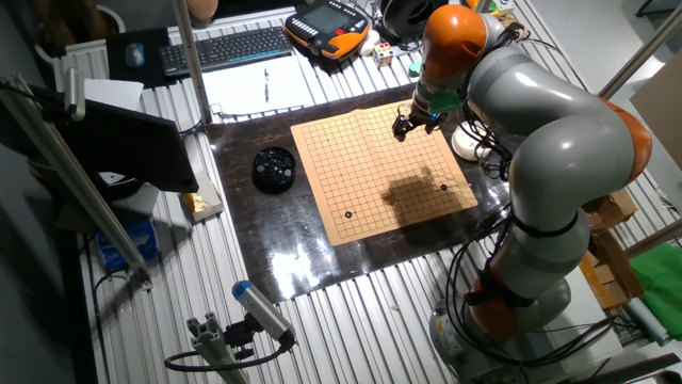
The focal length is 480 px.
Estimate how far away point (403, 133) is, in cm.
128.4
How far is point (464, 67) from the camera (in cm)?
100.4
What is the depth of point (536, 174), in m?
0.712
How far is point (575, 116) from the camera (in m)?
0.752
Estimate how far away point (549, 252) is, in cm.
82.5
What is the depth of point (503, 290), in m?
0.920
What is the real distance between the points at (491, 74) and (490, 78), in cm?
0.8
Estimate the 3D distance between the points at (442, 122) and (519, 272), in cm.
53.6
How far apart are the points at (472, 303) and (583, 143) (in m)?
0.418
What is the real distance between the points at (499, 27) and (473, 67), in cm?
9.4
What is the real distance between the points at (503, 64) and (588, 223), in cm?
30.9
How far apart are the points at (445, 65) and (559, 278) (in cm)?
47.2
